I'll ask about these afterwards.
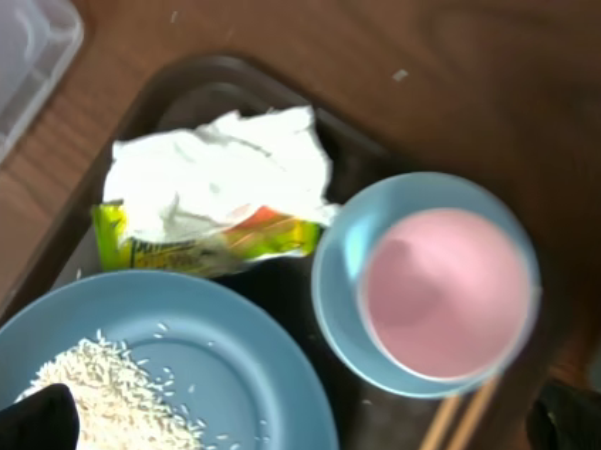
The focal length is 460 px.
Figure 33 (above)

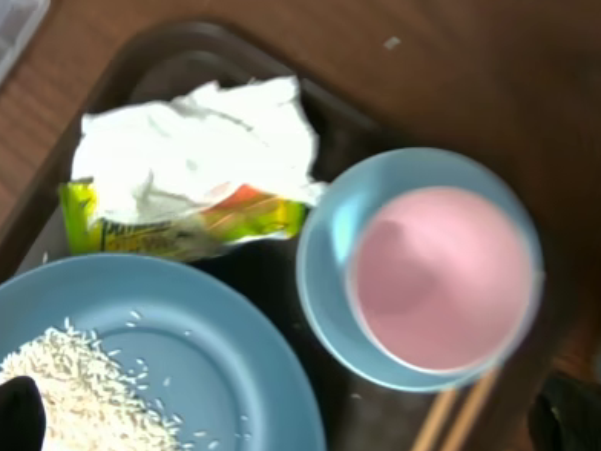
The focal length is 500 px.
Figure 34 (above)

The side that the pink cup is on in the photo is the right.
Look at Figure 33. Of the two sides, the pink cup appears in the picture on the right.
